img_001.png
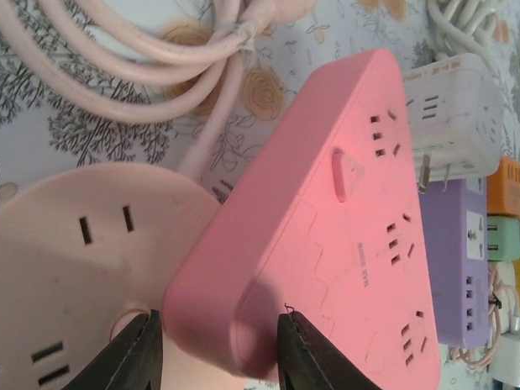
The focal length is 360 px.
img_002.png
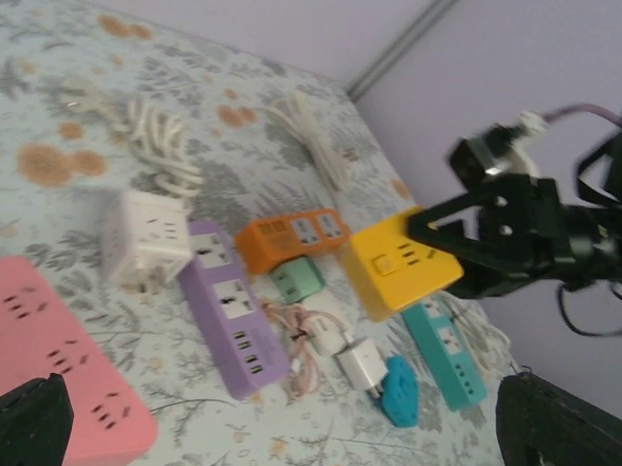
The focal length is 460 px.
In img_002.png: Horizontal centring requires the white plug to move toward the right.
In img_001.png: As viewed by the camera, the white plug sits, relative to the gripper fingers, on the right.
